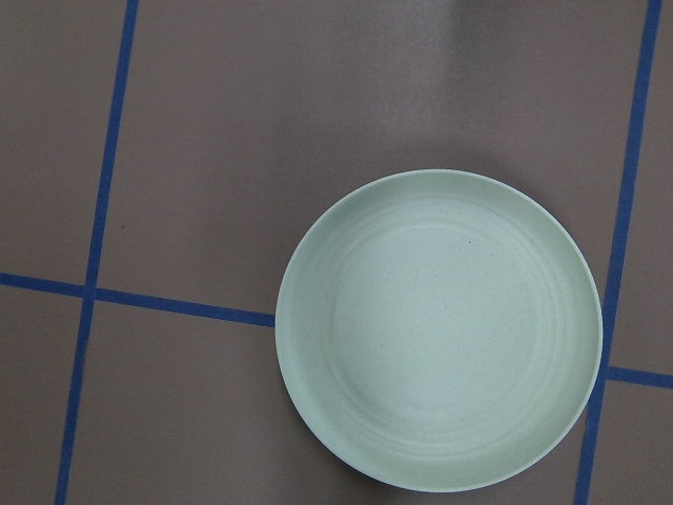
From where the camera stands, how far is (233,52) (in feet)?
1.28

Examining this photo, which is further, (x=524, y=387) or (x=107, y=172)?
(x=107, y=172)

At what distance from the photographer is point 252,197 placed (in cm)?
39.0

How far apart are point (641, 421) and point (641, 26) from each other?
0.976 feet

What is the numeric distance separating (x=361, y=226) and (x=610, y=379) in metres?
0.22

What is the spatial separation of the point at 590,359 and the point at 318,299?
0.20 meters

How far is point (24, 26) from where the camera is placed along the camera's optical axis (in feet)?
1.34

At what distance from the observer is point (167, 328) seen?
1.297ft

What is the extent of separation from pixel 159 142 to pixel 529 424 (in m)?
0.36

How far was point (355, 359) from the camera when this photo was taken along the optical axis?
37.3 cm

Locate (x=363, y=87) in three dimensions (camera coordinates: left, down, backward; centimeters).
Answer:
(-2.1, -12.8, -38.2)

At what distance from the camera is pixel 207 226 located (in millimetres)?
393

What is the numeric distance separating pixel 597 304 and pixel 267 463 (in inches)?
10.89

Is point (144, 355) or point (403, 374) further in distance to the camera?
point (144, 355)

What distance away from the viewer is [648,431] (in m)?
0.36

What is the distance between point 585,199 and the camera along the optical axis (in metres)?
0.37

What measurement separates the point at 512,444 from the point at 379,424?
98mm

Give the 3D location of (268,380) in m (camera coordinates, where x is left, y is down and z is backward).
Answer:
(0.054, 0.104, -0.388)

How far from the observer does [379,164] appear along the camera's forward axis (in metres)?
0.38

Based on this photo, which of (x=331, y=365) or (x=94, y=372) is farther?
(x=94, y=372)

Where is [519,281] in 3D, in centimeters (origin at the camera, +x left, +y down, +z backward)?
(-13.8, 2.3, -36.4)
